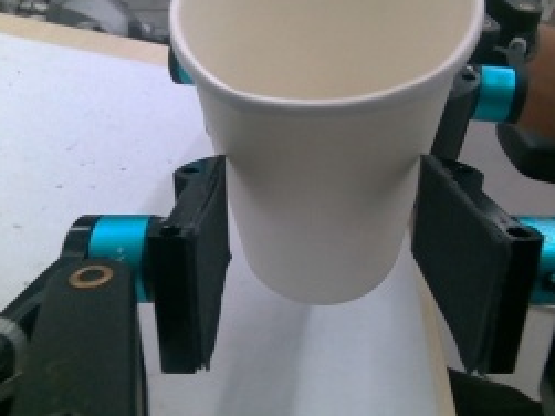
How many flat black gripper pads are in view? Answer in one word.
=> Two
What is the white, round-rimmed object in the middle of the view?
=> A paper cup
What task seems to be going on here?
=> Gripping a cup
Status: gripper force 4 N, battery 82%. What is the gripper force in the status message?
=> The gripper force is 4 N.
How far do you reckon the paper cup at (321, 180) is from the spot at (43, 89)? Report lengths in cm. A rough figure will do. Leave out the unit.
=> 37
